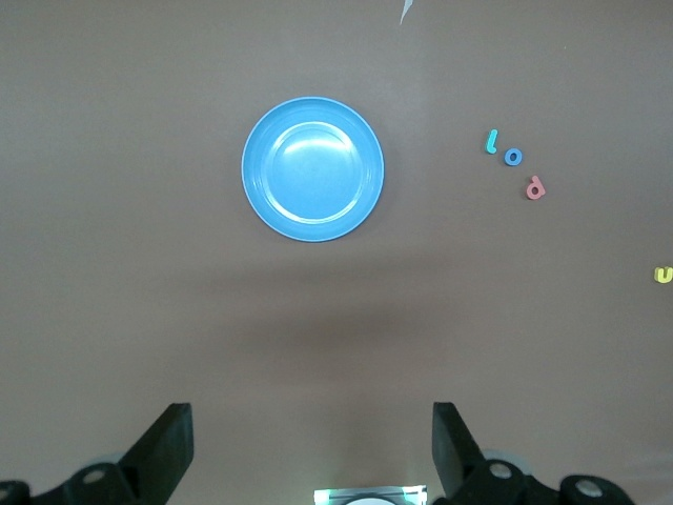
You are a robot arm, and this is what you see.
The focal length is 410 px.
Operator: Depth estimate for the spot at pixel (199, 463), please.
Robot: Its depth is about 26.9 inches.
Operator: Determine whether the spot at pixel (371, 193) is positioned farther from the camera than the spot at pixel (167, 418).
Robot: yep
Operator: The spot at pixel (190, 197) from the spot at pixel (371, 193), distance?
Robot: Looks like 10.4 inches.
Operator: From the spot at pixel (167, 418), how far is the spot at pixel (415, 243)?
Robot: Roughly 20.3 inches in a straight line.
